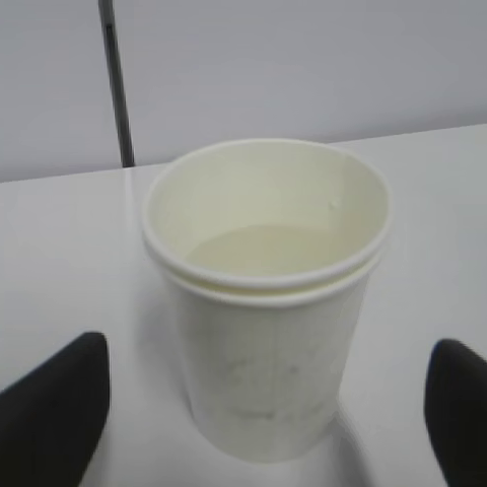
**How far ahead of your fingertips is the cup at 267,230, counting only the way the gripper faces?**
7.1 centimeters

